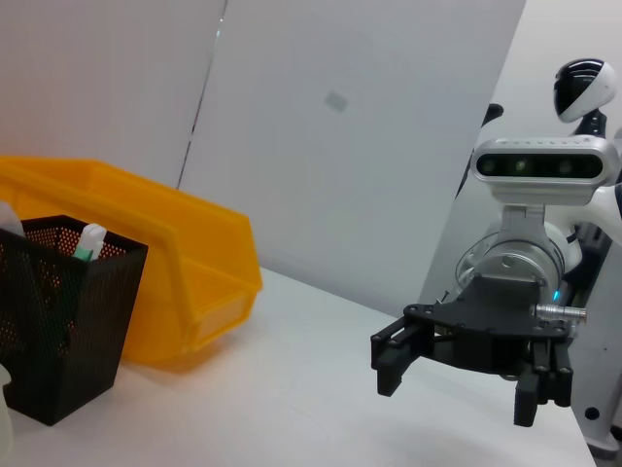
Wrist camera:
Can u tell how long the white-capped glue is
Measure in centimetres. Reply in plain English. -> It measures roughly 2.3 cm.
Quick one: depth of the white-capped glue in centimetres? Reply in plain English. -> It's about 35.0 cm away.
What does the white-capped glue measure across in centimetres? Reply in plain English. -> It's about 1.4 cm across.
